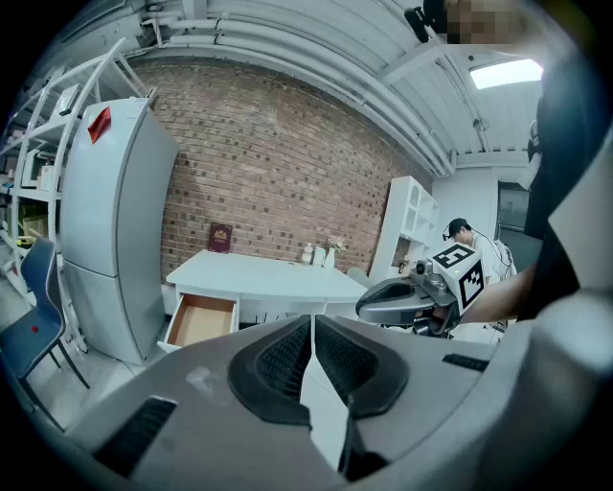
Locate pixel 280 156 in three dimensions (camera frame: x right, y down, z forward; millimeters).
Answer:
(-238, -741, 1083)

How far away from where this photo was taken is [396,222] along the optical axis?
1435mm

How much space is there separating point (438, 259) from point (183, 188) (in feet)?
4.62

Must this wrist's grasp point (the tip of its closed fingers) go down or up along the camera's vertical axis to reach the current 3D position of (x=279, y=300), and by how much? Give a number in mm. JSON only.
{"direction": "down", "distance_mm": 222}

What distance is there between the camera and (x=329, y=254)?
1.32m

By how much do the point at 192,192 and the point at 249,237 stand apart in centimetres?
57.5

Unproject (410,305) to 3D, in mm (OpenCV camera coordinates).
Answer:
(137, 80, 165)

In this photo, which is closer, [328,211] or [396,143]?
[328,211]

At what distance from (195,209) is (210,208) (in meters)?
0.12

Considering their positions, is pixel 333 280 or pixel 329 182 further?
pixel 329 182

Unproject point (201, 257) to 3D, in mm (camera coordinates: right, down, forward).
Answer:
(-712, 76, 836)

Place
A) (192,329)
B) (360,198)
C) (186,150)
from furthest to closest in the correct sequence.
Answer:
(360,198)
(186,150)
(192,329)

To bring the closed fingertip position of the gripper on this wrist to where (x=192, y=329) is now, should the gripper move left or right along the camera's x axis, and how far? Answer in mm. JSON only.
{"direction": "left", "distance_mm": 586}

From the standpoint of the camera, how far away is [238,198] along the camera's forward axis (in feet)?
3.39

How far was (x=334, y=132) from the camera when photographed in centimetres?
120.6

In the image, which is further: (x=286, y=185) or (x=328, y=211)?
(x=328, y=211)

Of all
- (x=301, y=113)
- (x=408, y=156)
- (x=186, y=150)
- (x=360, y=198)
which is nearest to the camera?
(x=186, y=150)

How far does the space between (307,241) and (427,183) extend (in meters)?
2.38

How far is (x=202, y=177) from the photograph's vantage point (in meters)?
0.90

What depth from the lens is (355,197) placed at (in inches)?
56.85

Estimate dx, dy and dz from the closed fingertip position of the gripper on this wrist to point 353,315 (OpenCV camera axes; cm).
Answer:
(32.5, 46.5, 88.0)

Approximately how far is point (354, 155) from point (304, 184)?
675mm

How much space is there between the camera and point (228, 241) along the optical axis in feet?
3.38

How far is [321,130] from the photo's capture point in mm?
1155

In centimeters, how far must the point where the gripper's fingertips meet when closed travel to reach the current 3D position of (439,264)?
20.0

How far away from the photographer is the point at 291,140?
1.08m

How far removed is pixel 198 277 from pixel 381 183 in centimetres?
191.5
